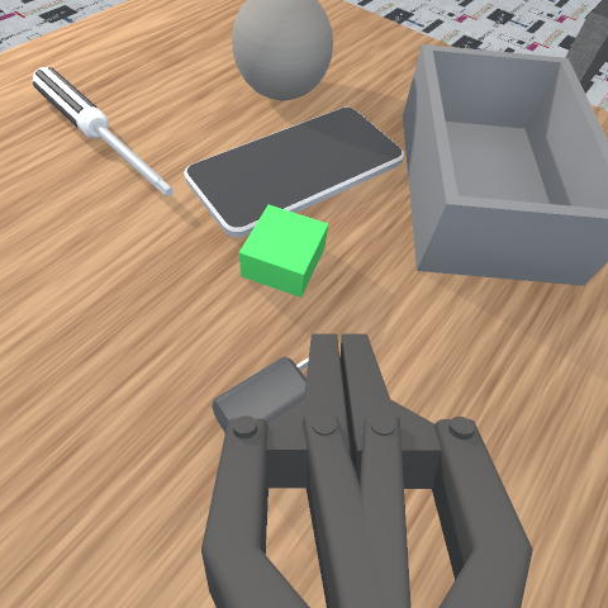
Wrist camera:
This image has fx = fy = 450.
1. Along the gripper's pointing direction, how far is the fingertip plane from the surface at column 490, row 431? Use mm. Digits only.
61
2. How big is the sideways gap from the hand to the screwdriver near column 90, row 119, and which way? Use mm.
153 left
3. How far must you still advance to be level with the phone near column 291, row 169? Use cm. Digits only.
21.1
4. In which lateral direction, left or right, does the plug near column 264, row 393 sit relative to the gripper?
left
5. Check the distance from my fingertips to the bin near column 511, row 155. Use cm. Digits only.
28.6
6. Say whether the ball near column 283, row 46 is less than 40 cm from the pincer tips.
yes
